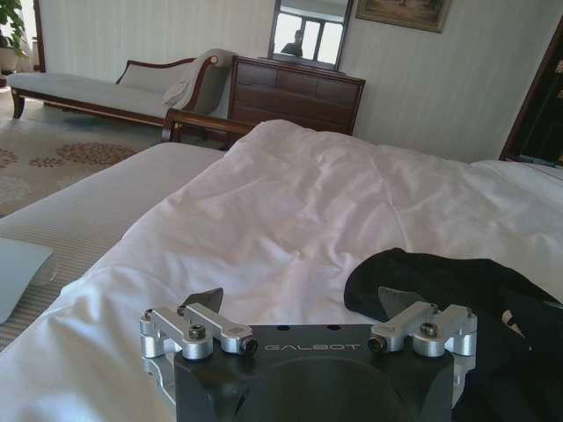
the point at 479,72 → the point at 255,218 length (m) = 3.4
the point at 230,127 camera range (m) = 1.7
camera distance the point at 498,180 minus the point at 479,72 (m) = -1.9
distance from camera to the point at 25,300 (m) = 0.6
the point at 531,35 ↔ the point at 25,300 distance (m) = 4.0
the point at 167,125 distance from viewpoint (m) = 1.7
